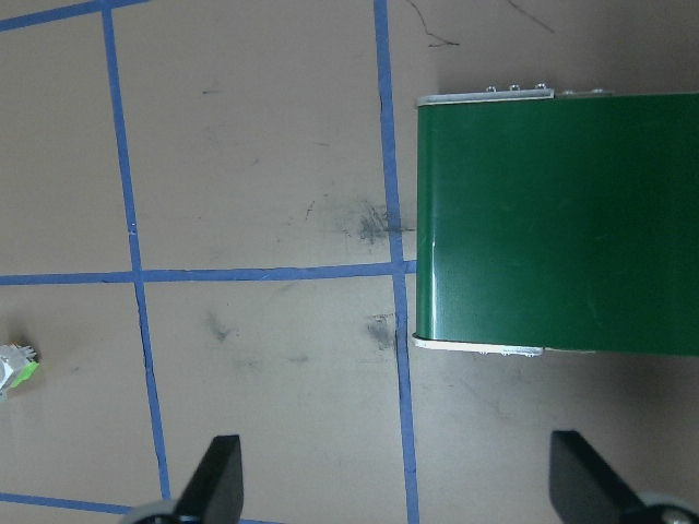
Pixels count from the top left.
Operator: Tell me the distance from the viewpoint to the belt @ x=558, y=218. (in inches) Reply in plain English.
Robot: In camera coordinates, the belt @ x=558, y=218 has a depth of 11.9in.
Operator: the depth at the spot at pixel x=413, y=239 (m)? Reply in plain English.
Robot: The depth of the spot at pixel x=413, y=239 is 0.398m.
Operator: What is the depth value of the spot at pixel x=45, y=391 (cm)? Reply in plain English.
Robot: Seen from the camera, the spot at pixel x=45, y=391 lies at a depth of 51.4cm.
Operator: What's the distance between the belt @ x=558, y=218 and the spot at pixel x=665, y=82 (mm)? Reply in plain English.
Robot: Going straight from the belt @ x=558, y=218 to the spot at pixel x=665, y=82 covers 136mm.
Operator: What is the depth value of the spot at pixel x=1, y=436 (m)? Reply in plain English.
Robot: The spot at pixel x=1, y=436 lies at roughly 0.538m from the camera.
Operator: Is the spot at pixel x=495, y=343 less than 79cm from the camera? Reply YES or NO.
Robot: YES.
